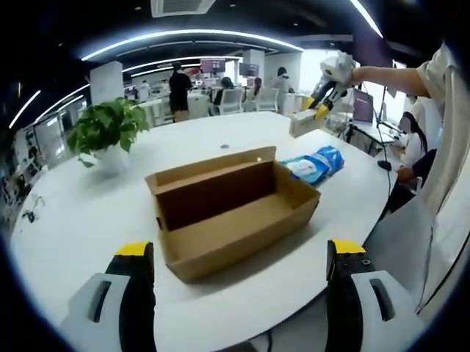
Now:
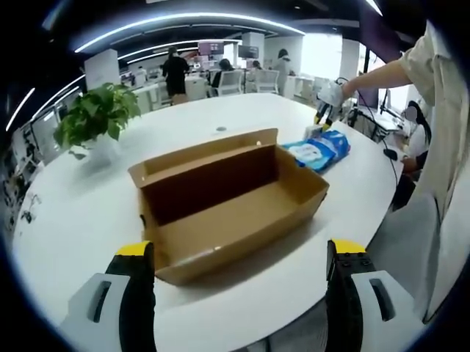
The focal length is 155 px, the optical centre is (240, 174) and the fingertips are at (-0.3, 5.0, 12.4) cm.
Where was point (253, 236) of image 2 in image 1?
[254, 234]
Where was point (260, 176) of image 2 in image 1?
[260, 188]
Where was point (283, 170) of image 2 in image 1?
[280, 183]
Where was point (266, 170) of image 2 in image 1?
[265, 183]
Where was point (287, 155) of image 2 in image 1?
[284, 169]
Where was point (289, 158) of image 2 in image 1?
[286, 173]
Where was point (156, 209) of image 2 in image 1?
[168, 214]
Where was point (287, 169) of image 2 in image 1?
[284, 182]
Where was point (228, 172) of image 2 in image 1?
[232, 184]
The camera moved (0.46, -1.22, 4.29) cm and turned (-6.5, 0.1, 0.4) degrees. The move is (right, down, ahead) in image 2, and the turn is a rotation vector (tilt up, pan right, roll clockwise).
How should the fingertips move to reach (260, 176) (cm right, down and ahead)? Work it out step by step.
Same point in image 1: (260, 188)
Lens distortion: small
Without the rotation = (260, 188) rotated by (6.5, -0.1, -0.4) degrees = (260, 170)
Shift in y = 170 - 176 = -6 px, too small to triangulate
Depth by eye ≈ 35.3 cm
Right of the camera ≈ 4.4 cm
Down from the camera ≈ 0.4 cm
From the fingertips = (right, down, depth) - fingertips = (4.4, 0.4, 35.3) - (-0.3, 5.0, 12.4) = (4.7, -4.6, 22.9) cm
Between the fingers? no
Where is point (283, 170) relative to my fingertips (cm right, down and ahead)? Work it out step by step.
Same point in image 1: (280, 183)
Lens distortion: small
Without the rotation = (280, 183) rotated by (6.5, -0.1, -0.4) degrees = (280, 165)
Shift in y = 165 - 170 = -5 px, too small to triangulate
Depth by eye ≈ 33.4 cm
Right of the camera = (x - centre x) * depth / focal length = (283 - 240) * 33.4 / 155 = 9.3 cm
Down from the camera = (y - centre y) * depth / focal length = (170 - 174) * 33.4 / 155 = -0.9 cm
From the fingertips = (right, down, depth) - fingertips = (9.3, -0.9, 33.4) - (-0.3, 5.0, 12.4) = (9.6, -5.9, 21.0) cm
Between the fingers? no
